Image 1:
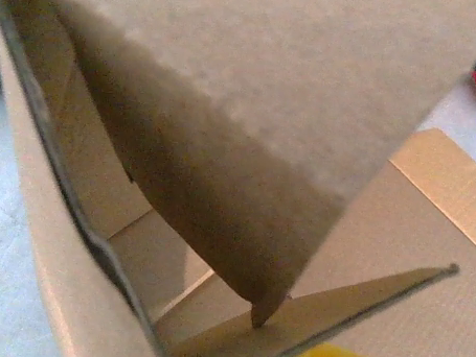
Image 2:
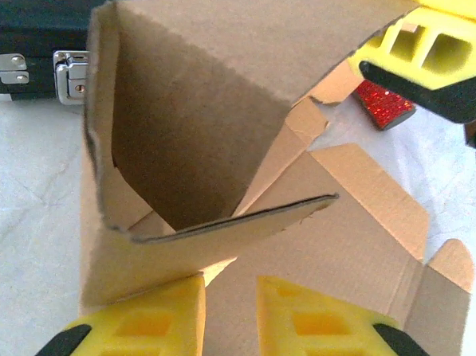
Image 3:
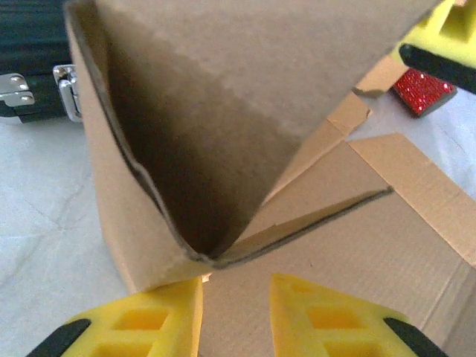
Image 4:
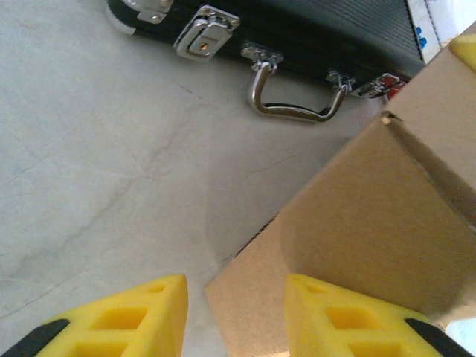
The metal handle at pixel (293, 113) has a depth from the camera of 24.3 centimetres.
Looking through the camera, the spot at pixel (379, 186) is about 7.3 centimetres away.
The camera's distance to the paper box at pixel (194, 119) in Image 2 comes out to 5.8 centimetres.
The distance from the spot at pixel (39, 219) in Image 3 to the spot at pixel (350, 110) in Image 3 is 25.3 centimetres.
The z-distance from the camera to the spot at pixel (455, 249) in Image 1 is 23.0 centimetres.
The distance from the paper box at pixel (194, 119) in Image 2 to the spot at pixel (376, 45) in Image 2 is 7.6 centimetres.
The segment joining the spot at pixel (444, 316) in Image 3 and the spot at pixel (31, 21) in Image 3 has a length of 30.0 centimetres.
